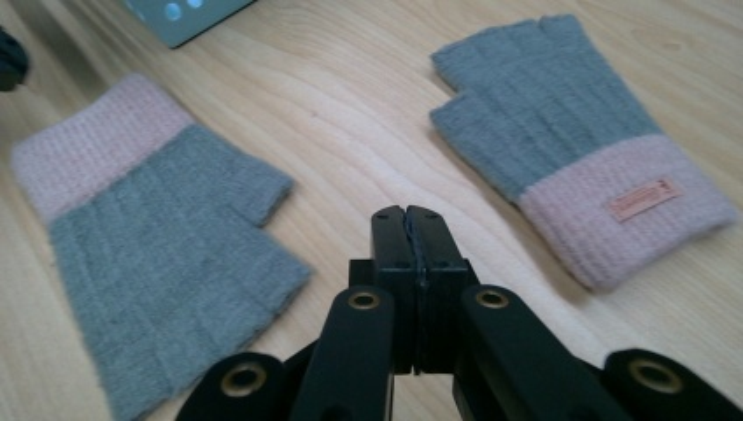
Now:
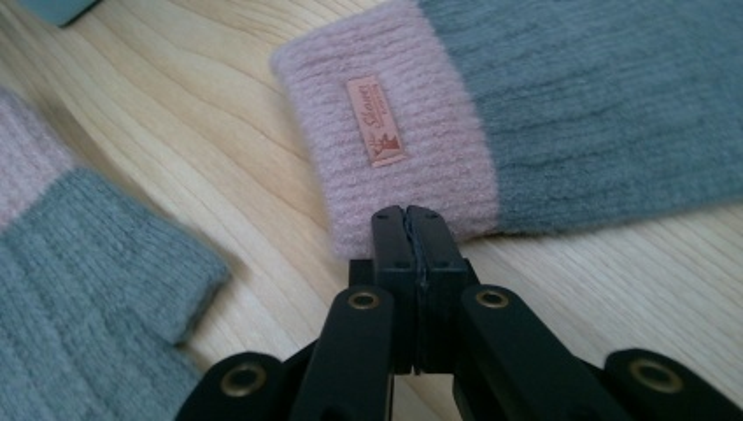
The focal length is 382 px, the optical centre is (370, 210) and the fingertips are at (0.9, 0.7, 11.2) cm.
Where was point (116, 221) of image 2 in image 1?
[221, 154]
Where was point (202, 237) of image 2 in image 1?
[272, 170]
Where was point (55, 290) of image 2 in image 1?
[181, 192]
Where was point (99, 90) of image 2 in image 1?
[198, 86]
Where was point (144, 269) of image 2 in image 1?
[239, 181]
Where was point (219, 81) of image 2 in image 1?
[283, 83]
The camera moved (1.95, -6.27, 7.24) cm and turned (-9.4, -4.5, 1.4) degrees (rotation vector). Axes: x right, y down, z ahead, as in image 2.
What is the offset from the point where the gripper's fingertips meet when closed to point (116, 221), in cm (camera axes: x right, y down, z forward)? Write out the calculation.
Match in image 1: (221, 154)
Lens distortion: small
Corrected for the turn = (221, 154) rotated by (9.4, 4.5, -1.4) degrees = (248, 94)
Disparity in x = 248 − 116 = 132 px
Pixels from centre = 248 − 370 = -122 px
Depth = (focal length × move right − pixels from centre × move ahead) / disparity = (382 × 1.95 − (-122) × 7.24) / 132 = (744.9 − (-883.28)) / 132 = 1628.18 / 132 = 12.3 cm
Right of the camera = (x − centre x) × depth / focal length = (116 − 370) × 12.3 / 382 = -8.2 cm
Down from the camera = (y − centre y) × depth / focal length = (221 − 210) × 12.3 / 382 = 0.4 cm
From the fingertips = (right, down, depth) − fingertips = (-8.2, 0.4, 12.3) − (0.9, 0.7, 11.2) = (-9.1, -0.3, 1.1) cm
Would the fingertips close on that exact spot? no
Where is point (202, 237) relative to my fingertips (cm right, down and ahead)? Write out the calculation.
Match in image 1: (272, 170)
Lens distortion: small
Corrected for the turn = (272, 170) rotated by (9.4, 4.5, -1.4) degrees = (299, 108)
Disparity in y = 108 − 237 = -129 px
Pixels from centre = 108 − 210 = -102 px
Depth = (focal length × move down − pixels from centre × move ahead) / disparity = (382 × (-6.27) − (-102) × 7.24) / (-129) = (-2395.14 − (-738.48)) / (-129) = -1656.66 / (-129) = 12.8 cm
Right of the camera = (x − centre x) × depth / focal length = (202 − 370) × 12.8 / 382 = -5.6 cm
Down from the camera = (y − centre y) × depth / focal length = (237 − 210) × 12.8 / 382 = 0.9 cm
From the fingertips = (right, down, depth) − fingertips = (-5.6, 0.9, 12.8) − (0.9, 0.7, 11.2) = (-6.5, 0.2, 1.6) cm
Would the fingertips close on that exact spot? no
